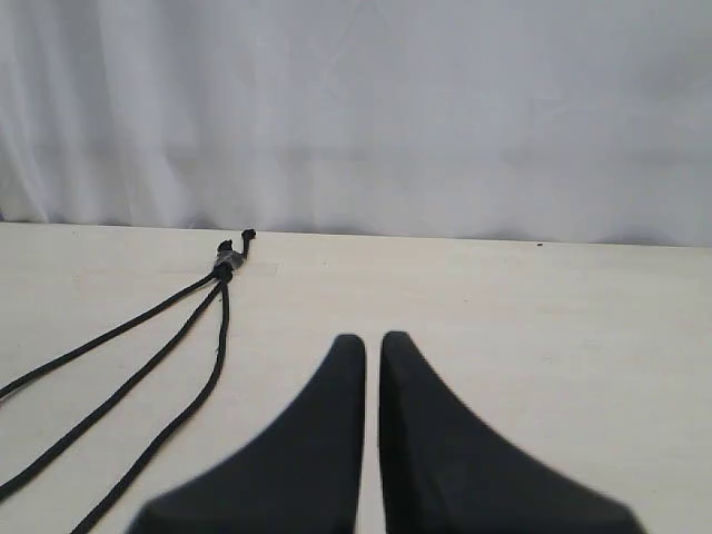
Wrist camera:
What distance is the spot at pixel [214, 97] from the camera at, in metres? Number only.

0.703

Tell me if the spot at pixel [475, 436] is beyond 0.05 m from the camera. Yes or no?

Yes.

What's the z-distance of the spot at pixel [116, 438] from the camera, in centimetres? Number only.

40.9

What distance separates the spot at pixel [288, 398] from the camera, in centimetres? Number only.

44.7

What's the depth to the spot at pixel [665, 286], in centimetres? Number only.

61.5

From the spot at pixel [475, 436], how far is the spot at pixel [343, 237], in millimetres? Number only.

681

